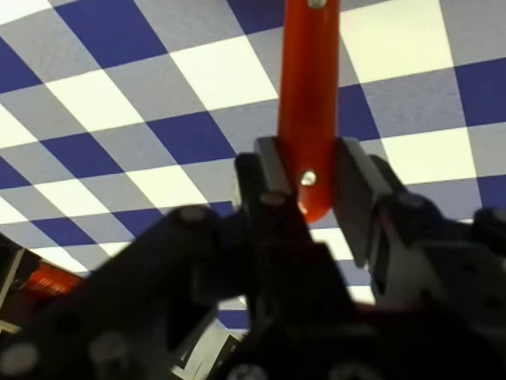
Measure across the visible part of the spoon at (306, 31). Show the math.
Real size ≈ 1.5 cm
Edges: (284, 31), (338, 33)
Size in the image = √((338 − 284)² + (33 − 31)²) = 54 px
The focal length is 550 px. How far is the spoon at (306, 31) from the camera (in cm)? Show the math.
Depth = focal length × real size / size in the image = 550 × 1.5 / 54 = 15.3 cm
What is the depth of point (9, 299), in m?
1.697
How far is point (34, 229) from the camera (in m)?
0.460
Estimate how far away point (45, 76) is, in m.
0.306
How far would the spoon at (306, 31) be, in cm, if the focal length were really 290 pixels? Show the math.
Depth = focal length × real size / size in the image = 290 × 1.5 / 54 = 8.1 cm
